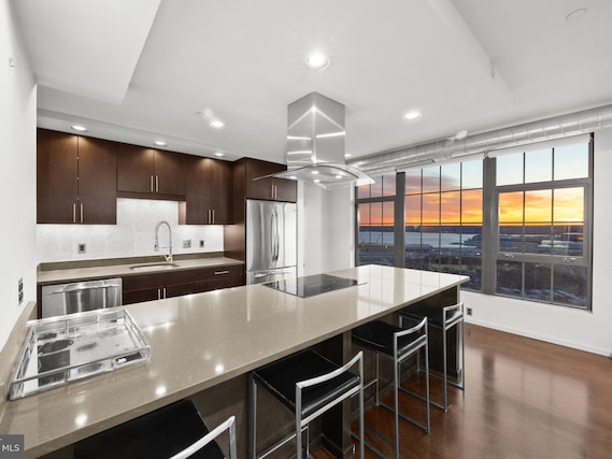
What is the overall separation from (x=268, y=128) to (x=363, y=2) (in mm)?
1766

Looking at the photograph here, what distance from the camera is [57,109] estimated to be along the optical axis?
2.30m

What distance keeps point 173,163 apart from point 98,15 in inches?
102

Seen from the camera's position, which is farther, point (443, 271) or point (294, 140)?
point (443, 271)

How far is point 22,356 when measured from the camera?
916 mm

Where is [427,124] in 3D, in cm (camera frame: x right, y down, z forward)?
(129, -113, 293)

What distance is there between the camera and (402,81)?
201 centimetres

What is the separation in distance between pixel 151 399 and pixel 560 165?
4481mm

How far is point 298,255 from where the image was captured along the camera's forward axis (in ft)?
15.1

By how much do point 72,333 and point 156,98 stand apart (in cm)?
190

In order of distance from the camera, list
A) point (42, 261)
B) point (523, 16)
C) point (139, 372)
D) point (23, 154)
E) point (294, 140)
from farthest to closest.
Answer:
1. point (42, 261)
2. point (294, 140)
3. point (523, 16)
4. point (23, 154)
5. point (139, 372)

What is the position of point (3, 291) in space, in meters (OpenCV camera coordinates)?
(-1.17, 0.24, 0.97)

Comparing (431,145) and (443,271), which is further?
(443,271)

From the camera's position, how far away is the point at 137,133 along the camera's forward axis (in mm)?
2903

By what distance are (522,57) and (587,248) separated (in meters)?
2.50

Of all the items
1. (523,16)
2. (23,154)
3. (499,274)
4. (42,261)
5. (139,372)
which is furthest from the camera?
(499,274)

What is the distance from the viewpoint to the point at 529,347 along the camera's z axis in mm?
3165

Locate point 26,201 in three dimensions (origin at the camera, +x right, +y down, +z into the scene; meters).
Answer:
(-1.55, -0.15, 1.40)

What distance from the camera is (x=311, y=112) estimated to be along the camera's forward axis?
2159mm

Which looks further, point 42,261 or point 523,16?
point 42,261

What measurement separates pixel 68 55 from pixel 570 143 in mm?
4601

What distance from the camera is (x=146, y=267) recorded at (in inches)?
132

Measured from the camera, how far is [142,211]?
3.52 meters
